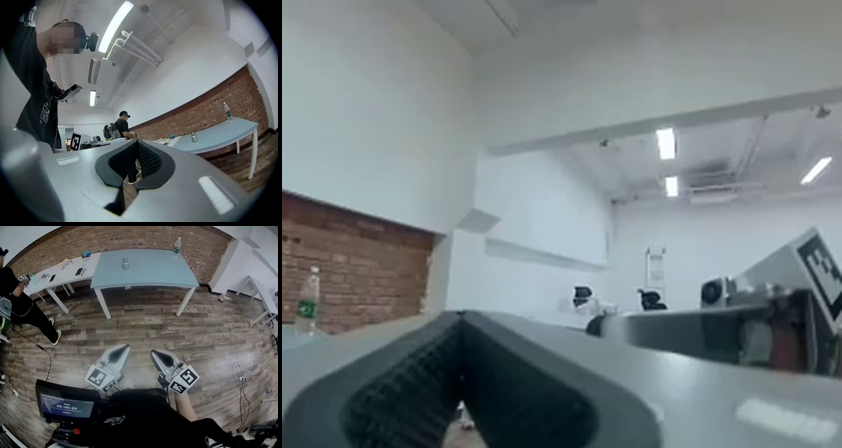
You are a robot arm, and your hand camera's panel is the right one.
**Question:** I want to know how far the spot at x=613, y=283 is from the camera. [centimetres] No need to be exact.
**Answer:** 667 centimetres

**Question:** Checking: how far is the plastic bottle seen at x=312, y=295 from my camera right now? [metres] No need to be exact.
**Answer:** 1.10 metres

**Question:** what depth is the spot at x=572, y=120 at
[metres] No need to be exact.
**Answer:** 2.07 metres

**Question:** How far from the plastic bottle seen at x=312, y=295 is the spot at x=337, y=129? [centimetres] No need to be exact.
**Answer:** 87 centimetres

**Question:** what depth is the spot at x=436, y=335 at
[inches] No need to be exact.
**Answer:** 4 inches

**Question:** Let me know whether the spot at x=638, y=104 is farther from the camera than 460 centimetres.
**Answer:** no

